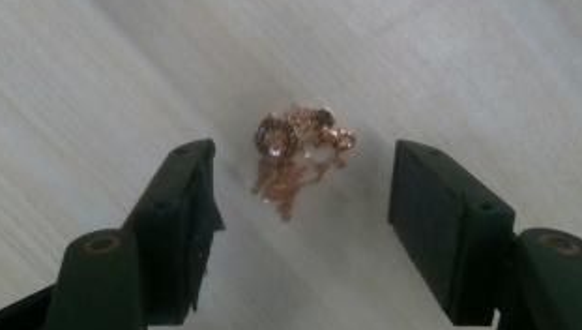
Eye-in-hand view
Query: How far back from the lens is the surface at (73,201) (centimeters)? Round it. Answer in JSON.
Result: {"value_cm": 13}
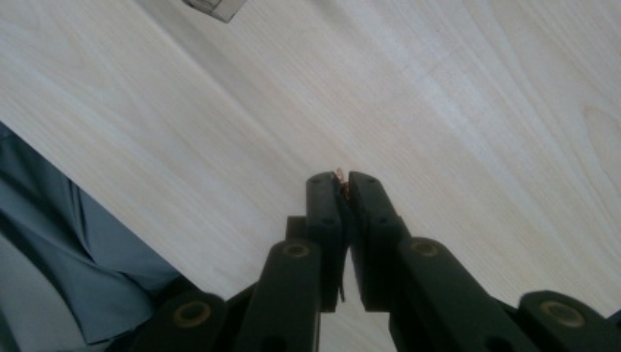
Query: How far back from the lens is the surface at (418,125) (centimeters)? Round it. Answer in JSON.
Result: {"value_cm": 19}
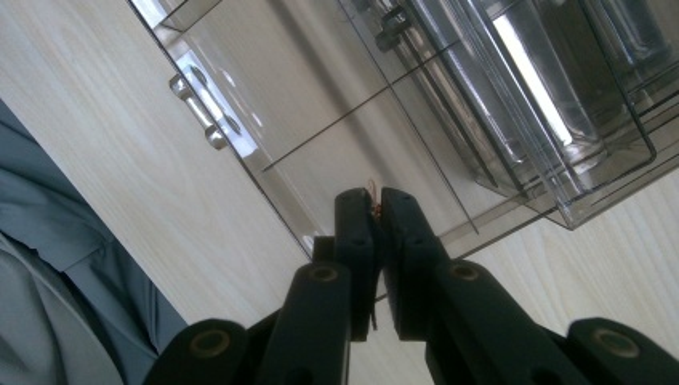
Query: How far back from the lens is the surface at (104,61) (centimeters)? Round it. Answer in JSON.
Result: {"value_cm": 22}
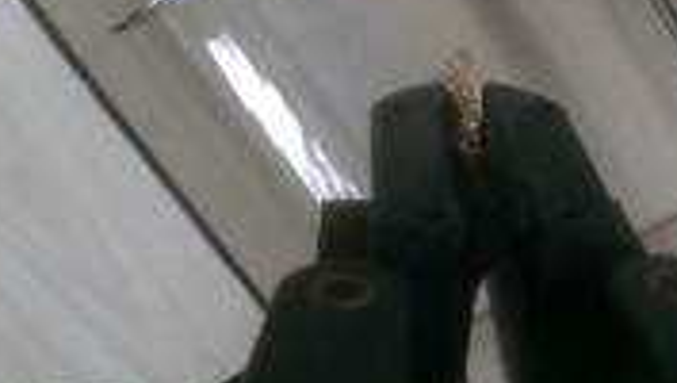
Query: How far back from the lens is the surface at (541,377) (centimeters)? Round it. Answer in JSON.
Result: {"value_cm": 8}
